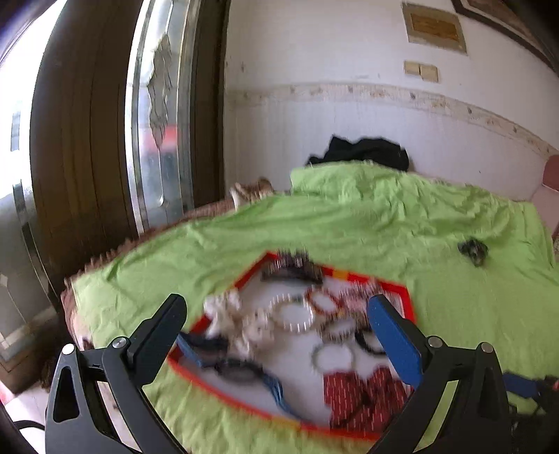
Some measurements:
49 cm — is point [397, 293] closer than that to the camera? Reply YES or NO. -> YES
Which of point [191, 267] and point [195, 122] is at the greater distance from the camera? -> point [195, 122]
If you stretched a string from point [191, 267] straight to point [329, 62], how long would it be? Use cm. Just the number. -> 107.7
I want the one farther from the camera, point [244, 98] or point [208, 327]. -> point [244, 98]
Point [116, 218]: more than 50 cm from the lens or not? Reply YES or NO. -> YES
